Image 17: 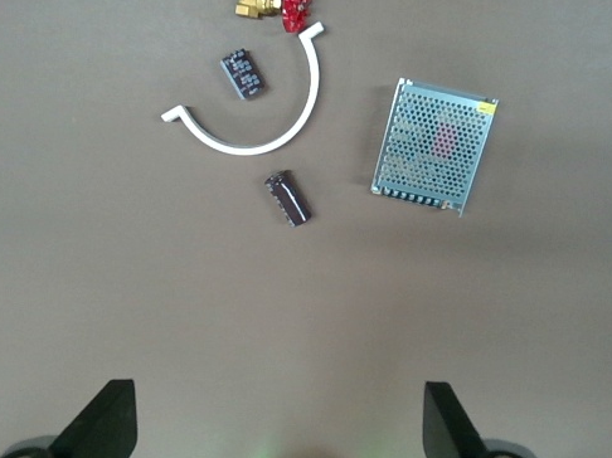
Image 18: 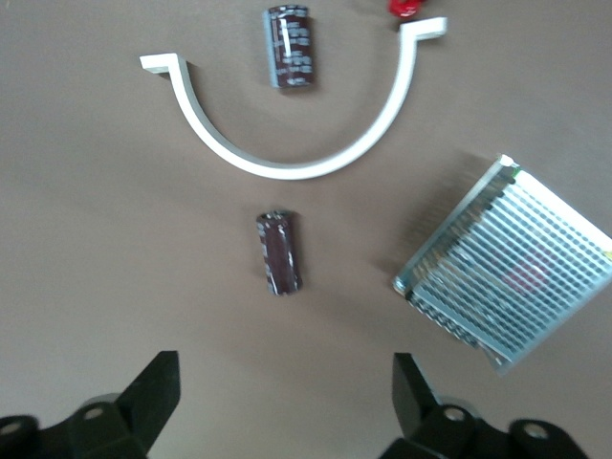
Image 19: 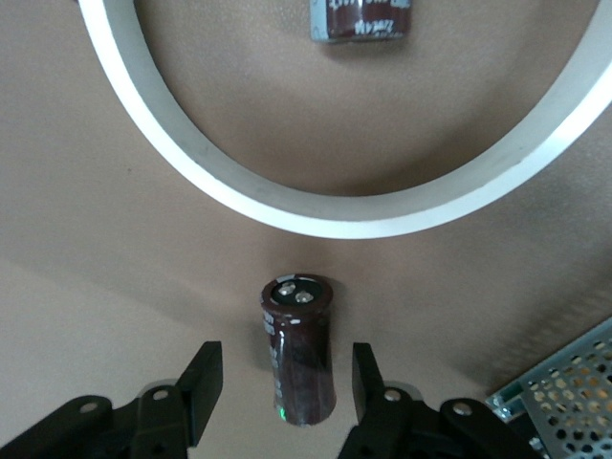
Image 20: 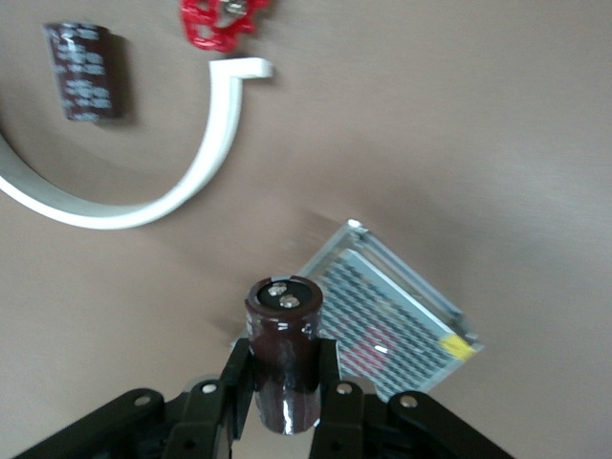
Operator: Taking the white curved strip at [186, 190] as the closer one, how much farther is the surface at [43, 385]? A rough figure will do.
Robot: 8 centimeters
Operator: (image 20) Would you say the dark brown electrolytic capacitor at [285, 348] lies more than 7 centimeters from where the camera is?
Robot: yes
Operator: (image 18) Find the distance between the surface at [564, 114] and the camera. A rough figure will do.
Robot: 26 centimeters
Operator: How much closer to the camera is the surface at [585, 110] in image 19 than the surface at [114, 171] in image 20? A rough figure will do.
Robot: 13 centimeters
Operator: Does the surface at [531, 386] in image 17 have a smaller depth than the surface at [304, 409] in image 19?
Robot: no
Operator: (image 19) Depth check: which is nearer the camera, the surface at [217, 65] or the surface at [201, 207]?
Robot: the surface at [217, 65]
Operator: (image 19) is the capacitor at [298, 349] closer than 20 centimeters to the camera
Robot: yes
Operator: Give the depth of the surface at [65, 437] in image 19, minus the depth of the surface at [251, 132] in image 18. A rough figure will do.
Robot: -18 centimeters
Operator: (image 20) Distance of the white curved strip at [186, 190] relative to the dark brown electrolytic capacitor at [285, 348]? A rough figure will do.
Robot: 12 centimeters
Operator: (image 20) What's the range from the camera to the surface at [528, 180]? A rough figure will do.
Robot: 22 centimeters
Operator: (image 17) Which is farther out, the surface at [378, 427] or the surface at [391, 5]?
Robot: the surface at [378, 427]
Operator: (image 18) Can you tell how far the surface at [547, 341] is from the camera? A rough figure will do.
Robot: 31 centimeters
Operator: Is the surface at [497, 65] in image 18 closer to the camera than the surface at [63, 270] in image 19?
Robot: no
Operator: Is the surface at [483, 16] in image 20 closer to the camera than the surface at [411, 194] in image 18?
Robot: yes
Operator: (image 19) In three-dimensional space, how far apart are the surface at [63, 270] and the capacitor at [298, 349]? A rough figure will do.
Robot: 12 centimeters
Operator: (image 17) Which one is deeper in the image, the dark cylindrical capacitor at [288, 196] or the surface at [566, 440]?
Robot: the surface at [566, 440]
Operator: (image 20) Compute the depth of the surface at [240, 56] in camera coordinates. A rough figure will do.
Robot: 20 centimeters
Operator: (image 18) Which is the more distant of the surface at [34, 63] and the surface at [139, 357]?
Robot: the surface at [139, 357]
